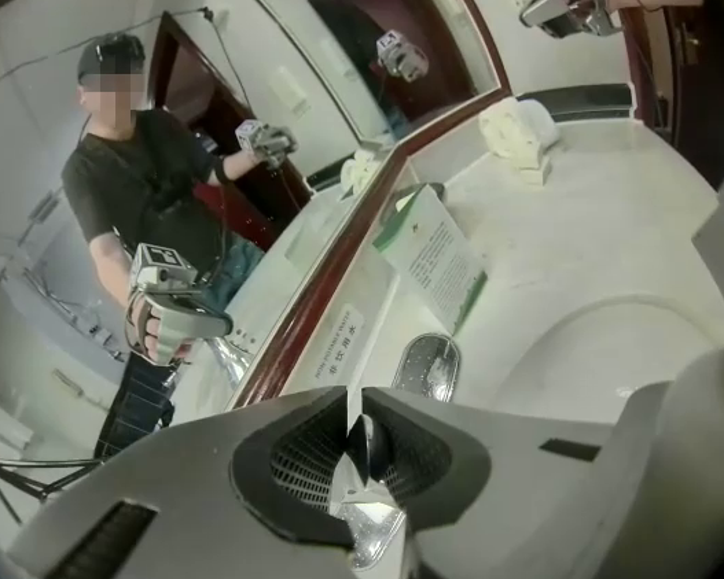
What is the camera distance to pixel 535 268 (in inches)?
8.64

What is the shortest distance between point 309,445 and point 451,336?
199 mm

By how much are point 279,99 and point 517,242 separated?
34.81 inches

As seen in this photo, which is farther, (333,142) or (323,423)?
(333,142)

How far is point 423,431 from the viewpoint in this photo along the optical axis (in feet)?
0.213

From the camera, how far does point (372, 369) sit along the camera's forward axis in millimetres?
253

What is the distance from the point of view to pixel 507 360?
184mm

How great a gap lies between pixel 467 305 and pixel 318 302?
17.2 centimetres

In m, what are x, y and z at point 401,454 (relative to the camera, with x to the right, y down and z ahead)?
(0.018, 0.071, 0.075)

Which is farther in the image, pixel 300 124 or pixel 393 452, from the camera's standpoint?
pixel 300 124

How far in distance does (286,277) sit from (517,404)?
1.741ft

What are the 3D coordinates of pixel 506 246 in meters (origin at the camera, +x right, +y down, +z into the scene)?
(0.205, -0.059, 0.259)

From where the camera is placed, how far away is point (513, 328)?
19.9cm

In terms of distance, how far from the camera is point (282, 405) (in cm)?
8.6

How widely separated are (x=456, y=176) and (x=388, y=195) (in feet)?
0.777

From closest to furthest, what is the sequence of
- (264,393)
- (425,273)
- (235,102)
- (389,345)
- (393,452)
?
(393,452)
(264,393)
(425,273)
(389,345)
(235,102)

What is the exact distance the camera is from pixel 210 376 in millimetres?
450

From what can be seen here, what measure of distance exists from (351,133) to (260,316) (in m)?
0.675

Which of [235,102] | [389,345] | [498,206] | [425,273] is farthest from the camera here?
[235,102]

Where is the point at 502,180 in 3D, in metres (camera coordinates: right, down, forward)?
(0.279, -0.211, 0.337)

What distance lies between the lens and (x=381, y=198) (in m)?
0.289

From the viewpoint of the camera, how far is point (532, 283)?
0.695ft

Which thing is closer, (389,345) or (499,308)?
(499,308)
